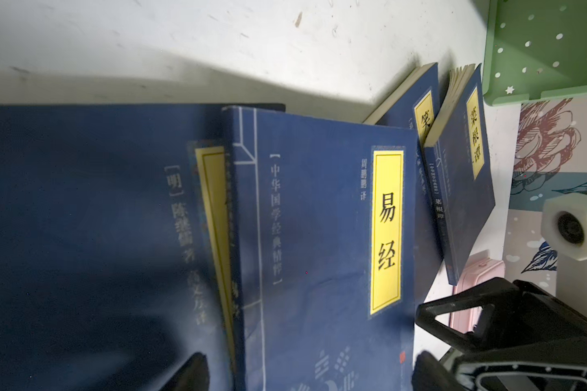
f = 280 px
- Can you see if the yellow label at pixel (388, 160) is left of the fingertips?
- No
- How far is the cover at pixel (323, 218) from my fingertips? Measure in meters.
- Around 0.058 m to the cover at pixel (323, 218).
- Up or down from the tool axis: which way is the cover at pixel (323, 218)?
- For pointing at the cover at pixel (323, 218), the required vertical shift in the end effector's frame is up.
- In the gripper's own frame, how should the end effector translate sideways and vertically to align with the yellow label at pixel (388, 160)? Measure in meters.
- The gripper should go 0.049 m to the right and 0.039 m up.
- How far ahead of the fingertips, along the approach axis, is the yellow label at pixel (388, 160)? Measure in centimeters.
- I'd say 9.5 cm.
